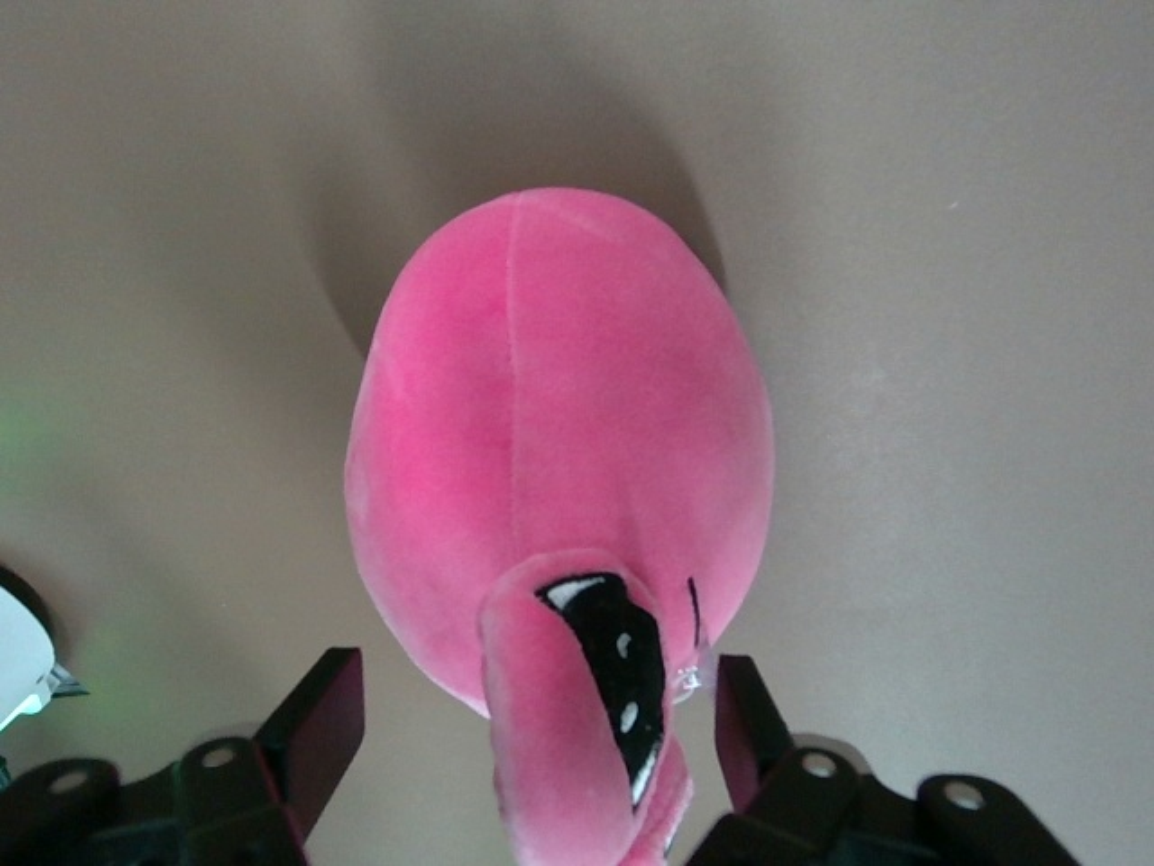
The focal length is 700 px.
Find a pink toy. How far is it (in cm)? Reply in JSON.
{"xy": [559, 473], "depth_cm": 16.6}
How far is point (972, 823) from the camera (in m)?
0.094
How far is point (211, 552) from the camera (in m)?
0.389
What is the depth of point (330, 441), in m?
0.332
